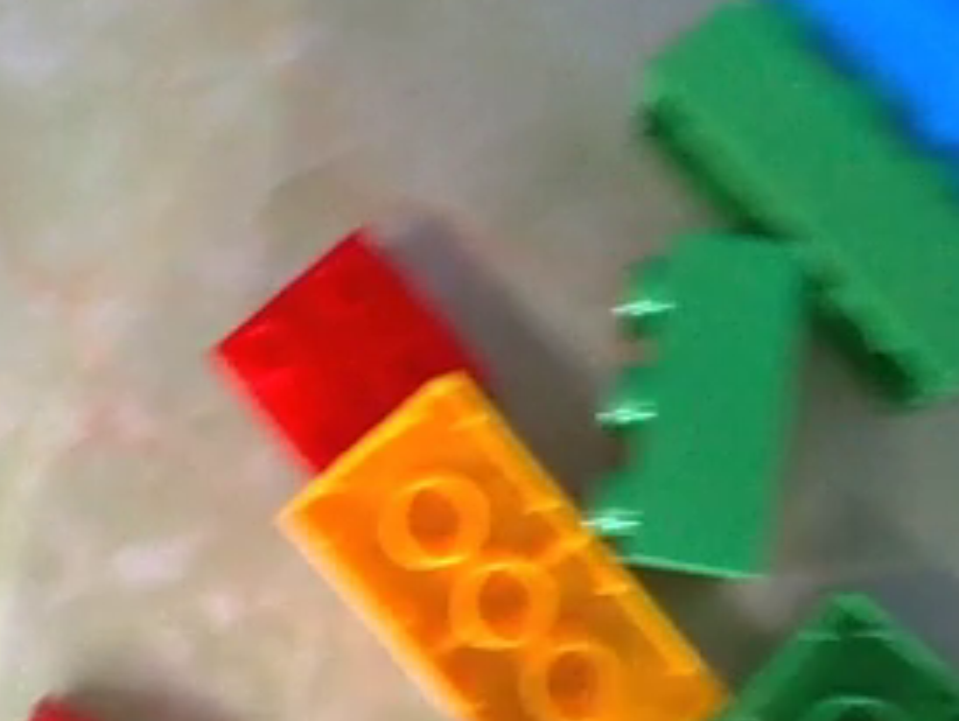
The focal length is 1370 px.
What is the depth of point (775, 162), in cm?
19.5
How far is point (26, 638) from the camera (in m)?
0.234
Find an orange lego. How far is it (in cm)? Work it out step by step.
Position in the image: (439, 519)
Edges: (420, 677), (591, 532)
Size in pixels = √((591 − 420)² + (677 − 532)²) = 224 px
Real size ≈ 3.3 cm
Depth = focal length × real size ÷ size in pixels = 1370 × 3.3 ÷ 224 = 20.2 cm
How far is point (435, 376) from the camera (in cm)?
20.7
